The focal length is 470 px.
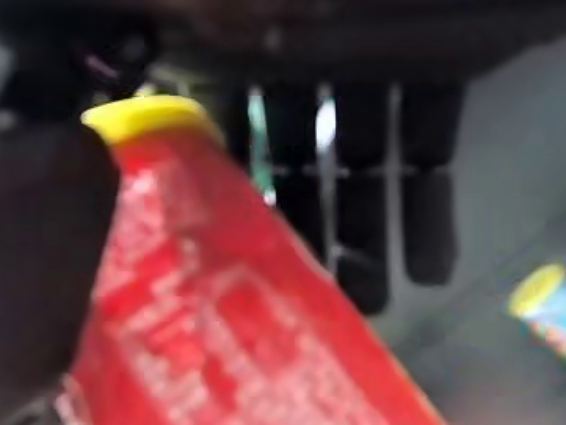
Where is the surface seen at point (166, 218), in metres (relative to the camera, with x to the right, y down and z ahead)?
(-0.020, 0.001, 0.085)

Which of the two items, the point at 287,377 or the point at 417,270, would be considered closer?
the point at 287,377

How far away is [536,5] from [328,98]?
0.06 meters

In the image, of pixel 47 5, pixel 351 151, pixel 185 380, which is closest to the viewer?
pixel 47 5

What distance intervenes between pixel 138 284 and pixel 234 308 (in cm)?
1.6

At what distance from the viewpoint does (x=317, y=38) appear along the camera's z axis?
6.6 centimetres

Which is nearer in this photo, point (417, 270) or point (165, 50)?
point (165, 50)

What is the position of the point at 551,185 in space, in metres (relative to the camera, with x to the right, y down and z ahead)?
(0.343, -0.033, 0.568)

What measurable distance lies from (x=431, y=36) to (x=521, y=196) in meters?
0.61

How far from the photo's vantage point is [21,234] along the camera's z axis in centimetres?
6.6

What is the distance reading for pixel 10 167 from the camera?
6.2 centimetres

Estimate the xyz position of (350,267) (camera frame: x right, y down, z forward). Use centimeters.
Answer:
(1.7, 1.4, 11.8)

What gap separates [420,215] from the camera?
115 millimetres

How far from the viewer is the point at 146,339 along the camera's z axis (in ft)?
0.27

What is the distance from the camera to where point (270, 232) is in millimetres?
91

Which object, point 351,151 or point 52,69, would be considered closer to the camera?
point 52,69

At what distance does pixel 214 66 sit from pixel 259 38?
0.50 inches

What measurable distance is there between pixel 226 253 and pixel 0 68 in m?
0.04

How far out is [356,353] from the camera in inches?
3.45

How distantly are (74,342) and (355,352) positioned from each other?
0.151 feet

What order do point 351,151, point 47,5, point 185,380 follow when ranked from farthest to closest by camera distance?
point 351,151, point 185,380, point 47,5

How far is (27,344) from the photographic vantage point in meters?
0.07

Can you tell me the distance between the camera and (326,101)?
0.11 meters
